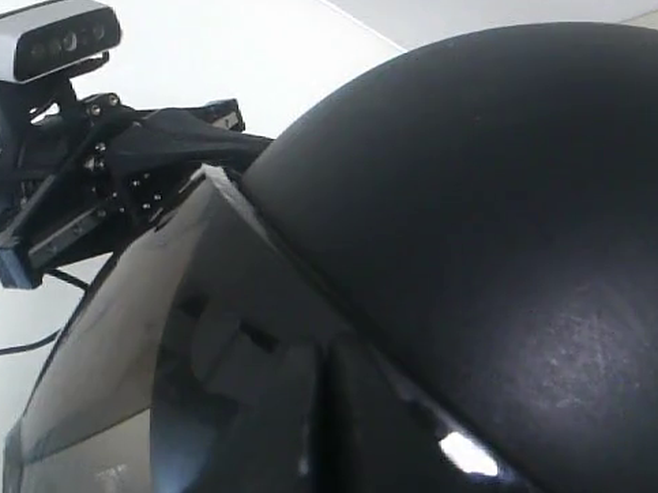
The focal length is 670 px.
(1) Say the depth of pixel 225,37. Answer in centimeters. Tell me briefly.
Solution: Pixel 225,37 is at a depth of 84.1 cm.
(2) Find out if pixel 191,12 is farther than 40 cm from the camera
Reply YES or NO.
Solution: YES
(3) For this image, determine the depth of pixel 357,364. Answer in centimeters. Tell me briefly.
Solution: Pixel 357,364 appears at a camera distance of 10.4 cm.
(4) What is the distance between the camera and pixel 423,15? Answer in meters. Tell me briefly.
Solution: Measured from the camera, pixel 423,15 is 0.900 m away.
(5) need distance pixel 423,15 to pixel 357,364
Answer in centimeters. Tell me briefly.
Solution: Pixel 423,15 and pixel 357,364 sit about 87.1 cm from each other.
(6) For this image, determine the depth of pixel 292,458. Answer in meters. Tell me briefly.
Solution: Pixel 292,458 sits 0.079 m from the camera.
